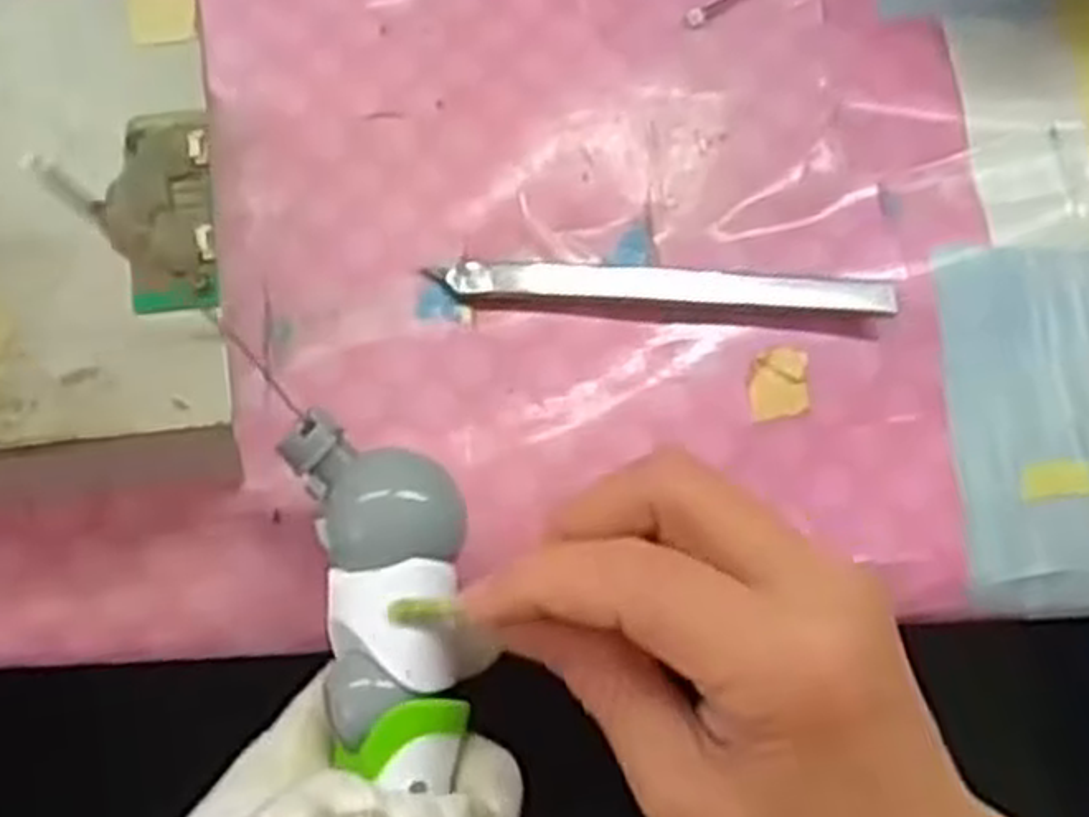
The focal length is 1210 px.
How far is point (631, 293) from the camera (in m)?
0.344
